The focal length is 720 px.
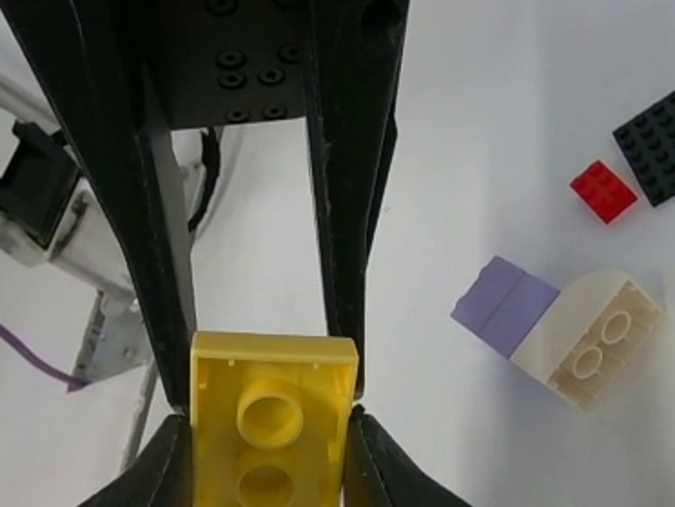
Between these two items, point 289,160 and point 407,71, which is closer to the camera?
point 407,71

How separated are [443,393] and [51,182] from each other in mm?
339

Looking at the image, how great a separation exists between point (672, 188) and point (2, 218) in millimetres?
421

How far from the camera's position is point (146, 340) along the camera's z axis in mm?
535

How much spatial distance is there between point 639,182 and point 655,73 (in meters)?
0.060

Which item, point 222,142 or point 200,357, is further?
point 222,142

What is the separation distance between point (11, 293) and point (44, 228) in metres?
0.401

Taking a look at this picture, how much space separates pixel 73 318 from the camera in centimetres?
66.9

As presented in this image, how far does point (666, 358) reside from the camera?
261mm

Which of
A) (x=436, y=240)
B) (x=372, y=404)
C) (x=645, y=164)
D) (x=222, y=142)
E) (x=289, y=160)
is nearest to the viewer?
(x=645, y=164)

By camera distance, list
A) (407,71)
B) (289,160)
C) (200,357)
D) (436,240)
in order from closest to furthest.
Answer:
(200,357) → (436,240) → (407,71) → (289,160)

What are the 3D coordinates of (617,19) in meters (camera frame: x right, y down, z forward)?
(0.136, -0.113, 0.370)

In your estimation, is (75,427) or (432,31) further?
(75,427)

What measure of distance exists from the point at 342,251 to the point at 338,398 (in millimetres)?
31

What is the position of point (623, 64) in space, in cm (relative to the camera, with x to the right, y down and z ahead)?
(13.2, -8.7, 35.1)

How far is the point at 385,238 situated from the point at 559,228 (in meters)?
0.109

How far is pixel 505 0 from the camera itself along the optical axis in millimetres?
445

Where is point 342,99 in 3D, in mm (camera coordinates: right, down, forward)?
(1, -29, 140)

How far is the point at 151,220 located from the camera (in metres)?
0.144

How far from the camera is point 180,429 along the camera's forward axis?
129mm

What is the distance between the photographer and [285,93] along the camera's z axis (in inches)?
7.41

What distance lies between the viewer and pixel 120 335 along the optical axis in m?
0.575

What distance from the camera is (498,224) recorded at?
1.159ft
